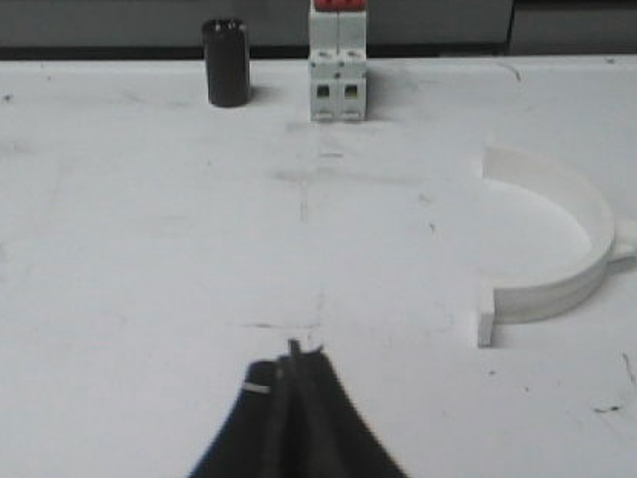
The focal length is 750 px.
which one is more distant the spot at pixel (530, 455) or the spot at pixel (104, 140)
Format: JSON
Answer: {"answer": "spot at pixel (104, 140)"}
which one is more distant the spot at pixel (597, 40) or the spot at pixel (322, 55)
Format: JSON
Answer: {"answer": "spot at pixel (597, 40)"}
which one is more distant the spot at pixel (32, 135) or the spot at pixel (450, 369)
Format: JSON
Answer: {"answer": "spot at pixel (32, 135)"}
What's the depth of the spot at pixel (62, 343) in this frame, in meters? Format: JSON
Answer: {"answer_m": 0.330}
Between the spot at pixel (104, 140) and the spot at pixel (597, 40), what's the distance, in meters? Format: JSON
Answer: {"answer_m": 0.353}
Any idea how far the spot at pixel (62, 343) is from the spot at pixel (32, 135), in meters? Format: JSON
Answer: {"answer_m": 0.194}
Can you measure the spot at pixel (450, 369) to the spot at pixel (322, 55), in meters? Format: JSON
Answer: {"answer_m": 0.223}
